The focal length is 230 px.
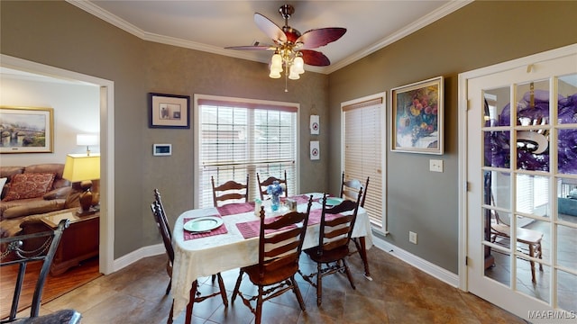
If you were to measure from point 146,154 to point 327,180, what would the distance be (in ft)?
9.33

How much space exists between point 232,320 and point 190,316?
1.08 ft

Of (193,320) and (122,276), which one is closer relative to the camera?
(193,320)

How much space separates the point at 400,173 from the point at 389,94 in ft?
3.36

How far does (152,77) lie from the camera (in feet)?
9.52

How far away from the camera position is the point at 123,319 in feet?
6.11

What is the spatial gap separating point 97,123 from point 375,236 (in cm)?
566

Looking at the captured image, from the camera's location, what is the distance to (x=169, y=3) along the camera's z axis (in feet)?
7.30

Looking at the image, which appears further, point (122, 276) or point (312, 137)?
point (312, 137)

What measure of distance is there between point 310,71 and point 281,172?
179 centimetres

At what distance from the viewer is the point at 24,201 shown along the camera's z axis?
3561 mm

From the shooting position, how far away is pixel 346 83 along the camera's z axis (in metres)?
3.70

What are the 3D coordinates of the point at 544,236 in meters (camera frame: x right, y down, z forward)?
(1.96, 0.57, 1.76)

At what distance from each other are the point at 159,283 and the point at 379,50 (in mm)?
3802

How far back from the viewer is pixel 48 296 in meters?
2.13

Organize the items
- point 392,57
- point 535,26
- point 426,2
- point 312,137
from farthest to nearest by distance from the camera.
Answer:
point 312,137 → point 392,57 → point 426,2 → point 535,26

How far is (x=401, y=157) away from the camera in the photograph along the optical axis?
9.36ft

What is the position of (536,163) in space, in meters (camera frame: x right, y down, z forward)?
(1.92, 0.01, 1.78)

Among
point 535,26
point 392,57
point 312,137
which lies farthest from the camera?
point 312,137

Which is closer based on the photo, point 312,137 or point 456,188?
point 456,188

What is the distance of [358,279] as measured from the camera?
2.42 meters

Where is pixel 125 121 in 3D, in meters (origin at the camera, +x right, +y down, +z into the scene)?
(-1.88, -0.46, 2.66)

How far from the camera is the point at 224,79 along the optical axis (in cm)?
330
